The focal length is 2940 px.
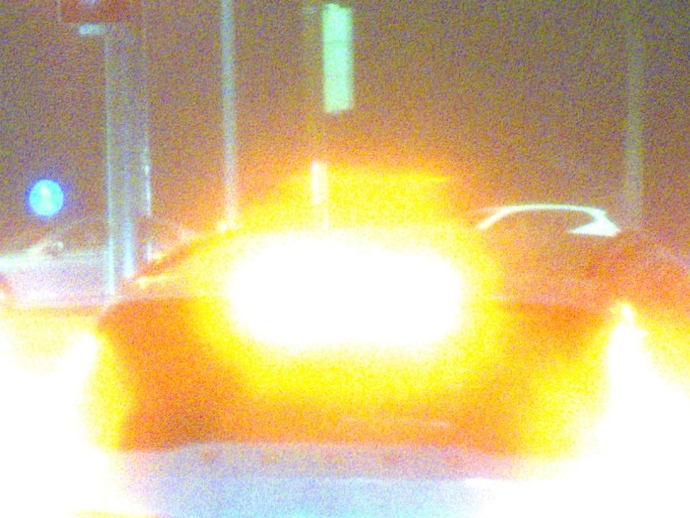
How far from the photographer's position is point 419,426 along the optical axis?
628 centimetres

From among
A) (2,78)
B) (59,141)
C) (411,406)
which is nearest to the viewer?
(411,406)

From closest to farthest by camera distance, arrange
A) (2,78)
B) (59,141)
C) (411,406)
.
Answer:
(411,406)
(59,141)
(2,78)

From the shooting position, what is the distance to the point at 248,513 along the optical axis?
5985mm

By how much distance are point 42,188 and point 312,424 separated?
45.5 metres

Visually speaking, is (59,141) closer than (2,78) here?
Yes

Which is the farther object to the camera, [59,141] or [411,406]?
[59,141]

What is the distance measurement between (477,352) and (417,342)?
0.13 metres

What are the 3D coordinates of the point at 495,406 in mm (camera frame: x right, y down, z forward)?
(323, 315, 6303)

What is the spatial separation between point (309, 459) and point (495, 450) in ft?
1.45

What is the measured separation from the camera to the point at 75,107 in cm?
5117

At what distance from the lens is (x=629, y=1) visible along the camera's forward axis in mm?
50467

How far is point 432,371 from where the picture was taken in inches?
238

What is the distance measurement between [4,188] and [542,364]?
4587 centimetres

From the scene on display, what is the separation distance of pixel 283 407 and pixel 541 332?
0.63m

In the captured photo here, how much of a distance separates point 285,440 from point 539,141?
5765 centimetres

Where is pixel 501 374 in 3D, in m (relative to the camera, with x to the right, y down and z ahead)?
(0.32, 0.23, 6.01)

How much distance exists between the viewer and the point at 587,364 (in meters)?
6.09

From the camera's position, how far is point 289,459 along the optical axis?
6063 millimetres

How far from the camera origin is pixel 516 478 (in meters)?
5.94

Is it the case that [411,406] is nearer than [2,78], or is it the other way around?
[411,406]

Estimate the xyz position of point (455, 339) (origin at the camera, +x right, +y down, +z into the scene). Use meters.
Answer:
(0.23, 0.16, 6.05)

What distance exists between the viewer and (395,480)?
19.5 ft
